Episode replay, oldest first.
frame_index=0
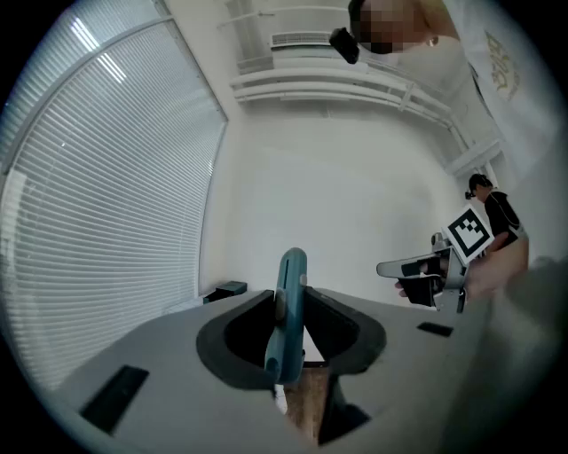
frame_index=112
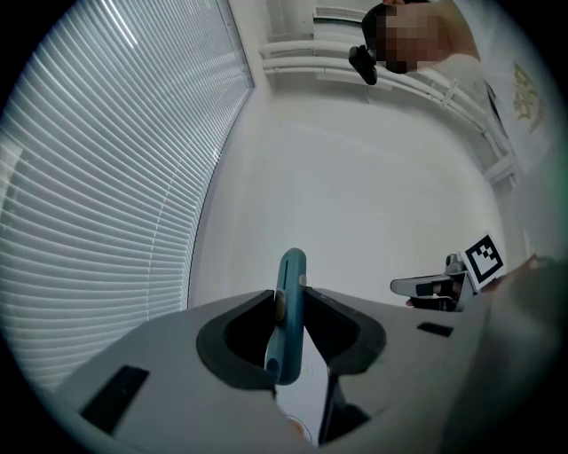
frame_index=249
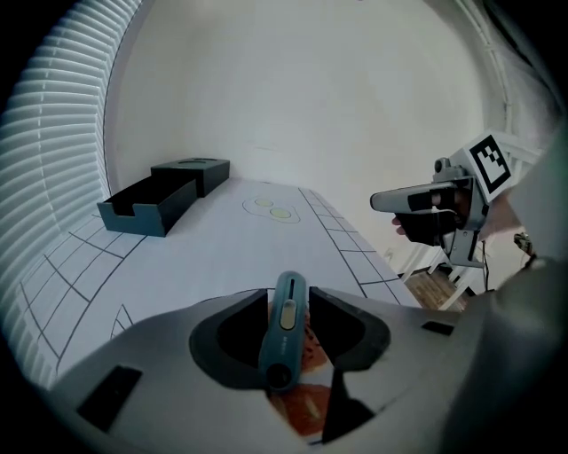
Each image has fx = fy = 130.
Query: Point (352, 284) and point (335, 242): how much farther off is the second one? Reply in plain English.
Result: It's 0.078 meters deeper.
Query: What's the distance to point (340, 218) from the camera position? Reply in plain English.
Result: Point (340, 218) sits about 0.337 meters away.
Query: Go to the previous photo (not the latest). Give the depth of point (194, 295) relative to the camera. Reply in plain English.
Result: I'd say 0.428 meters.
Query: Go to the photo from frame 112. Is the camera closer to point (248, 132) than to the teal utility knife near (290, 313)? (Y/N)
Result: N.
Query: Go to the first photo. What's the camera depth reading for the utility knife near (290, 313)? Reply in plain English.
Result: 0.095 meters, roughly.
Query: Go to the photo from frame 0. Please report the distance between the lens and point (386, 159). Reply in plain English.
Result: Close to 1.091 meters.
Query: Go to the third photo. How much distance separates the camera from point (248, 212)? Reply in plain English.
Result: The camera is 0.265 meters from point (248, 212).
